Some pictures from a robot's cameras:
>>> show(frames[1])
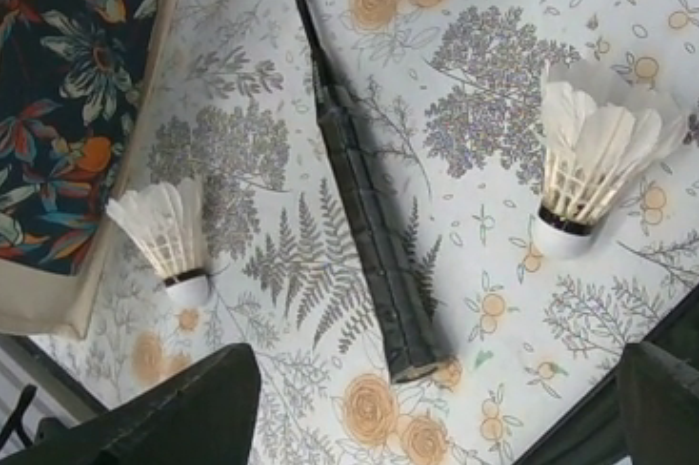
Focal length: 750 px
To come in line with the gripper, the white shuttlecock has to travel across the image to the right.
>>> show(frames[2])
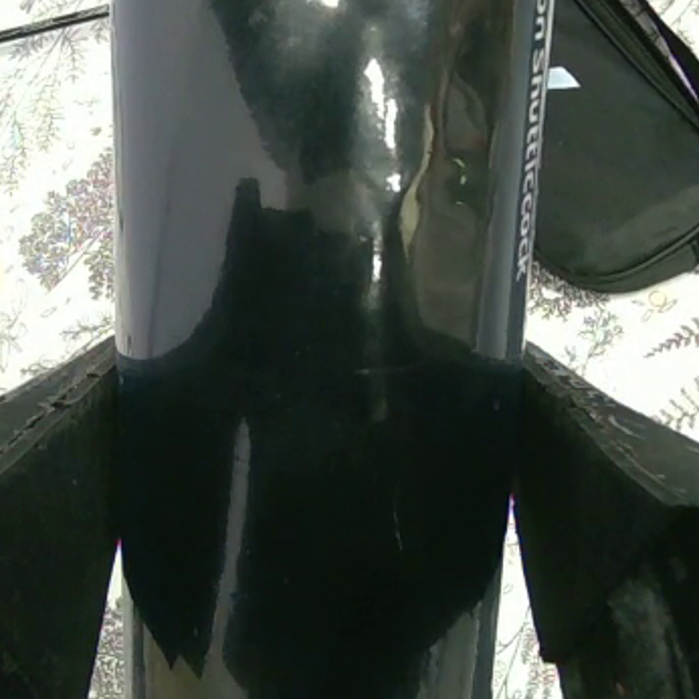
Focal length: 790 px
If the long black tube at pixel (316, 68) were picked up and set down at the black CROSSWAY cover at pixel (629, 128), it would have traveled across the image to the right.
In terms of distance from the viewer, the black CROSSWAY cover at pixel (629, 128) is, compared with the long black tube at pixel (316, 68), farther.
